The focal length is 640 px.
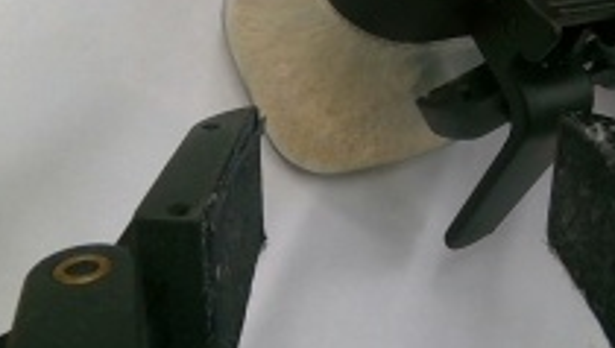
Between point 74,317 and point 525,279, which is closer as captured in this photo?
point 74,317

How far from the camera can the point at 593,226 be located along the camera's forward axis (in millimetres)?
87

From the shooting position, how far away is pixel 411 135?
180mm

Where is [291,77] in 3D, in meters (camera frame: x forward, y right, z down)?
(0.172, -0.004, -0.026)

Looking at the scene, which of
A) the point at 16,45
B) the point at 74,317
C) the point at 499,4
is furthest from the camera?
the point at 16,45

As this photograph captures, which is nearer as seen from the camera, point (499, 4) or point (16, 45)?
point (499, 4)

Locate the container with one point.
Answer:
(341, 74)

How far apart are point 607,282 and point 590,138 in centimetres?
2.0

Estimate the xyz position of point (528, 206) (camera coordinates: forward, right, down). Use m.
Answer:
(0.202, 0.071, 0.010)

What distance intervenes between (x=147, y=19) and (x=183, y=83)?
0.026m

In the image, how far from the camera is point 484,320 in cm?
18.0

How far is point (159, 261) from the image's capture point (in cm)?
7.4

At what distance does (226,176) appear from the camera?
8.4 cm

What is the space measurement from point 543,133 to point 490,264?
0.071 meters

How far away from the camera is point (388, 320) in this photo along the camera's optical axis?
17.3 centimetres

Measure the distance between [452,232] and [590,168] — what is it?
7.7cm

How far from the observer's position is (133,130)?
0.596ft

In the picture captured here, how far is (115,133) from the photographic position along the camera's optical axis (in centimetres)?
18.0
